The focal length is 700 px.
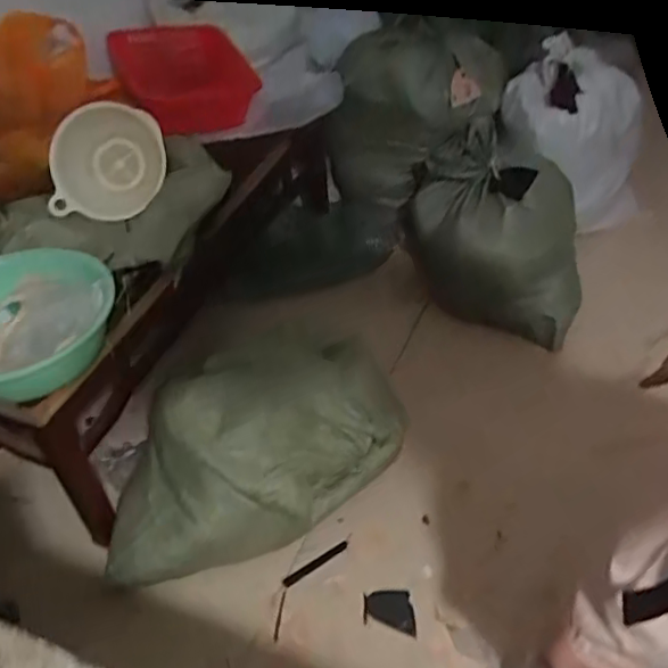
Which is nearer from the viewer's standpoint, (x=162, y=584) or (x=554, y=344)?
(x=162, y=584)

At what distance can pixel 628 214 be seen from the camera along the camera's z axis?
1.91m

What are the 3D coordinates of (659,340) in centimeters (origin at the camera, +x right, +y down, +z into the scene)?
(83.4, 1.8, 179.1)

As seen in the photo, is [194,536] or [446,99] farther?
[446,99]

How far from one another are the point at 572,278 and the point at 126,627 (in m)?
1.31

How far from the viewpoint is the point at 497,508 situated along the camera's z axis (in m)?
1.53

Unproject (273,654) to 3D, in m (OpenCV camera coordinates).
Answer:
(-0.114, 0.609, 1.323)

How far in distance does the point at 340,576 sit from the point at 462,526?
0.933ft

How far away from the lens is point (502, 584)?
139.2cm

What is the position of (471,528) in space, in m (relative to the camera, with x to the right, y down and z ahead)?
(0.294, 0.416, 1.491)

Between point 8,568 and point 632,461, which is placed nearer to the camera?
point 8,568

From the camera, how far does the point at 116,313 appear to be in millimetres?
1256

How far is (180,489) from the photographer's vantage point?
131.1 cm

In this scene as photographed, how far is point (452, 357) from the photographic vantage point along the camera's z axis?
1.73 m

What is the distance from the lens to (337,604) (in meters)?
1.38

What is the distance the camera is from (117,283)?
126.7 centimetres

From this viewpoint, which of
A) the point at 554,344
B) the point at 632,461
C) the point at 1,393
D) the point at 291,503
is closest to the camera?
the point at 1,393

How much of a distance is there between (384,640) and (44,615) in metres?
0.64

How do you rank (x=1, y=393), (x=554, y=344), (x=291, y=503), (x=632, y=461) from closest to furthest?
1. (x=1, y=393)
2. (x=291, y=503)
3. (x=632, y=461)
4. (x=554, y=344)

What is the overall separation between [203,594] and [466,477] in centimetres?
62.4

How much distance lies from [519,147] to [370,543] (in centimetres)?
107.3

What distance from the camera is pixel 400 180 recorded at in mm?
2140

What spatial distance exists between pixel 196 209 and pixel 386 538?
86.6cm
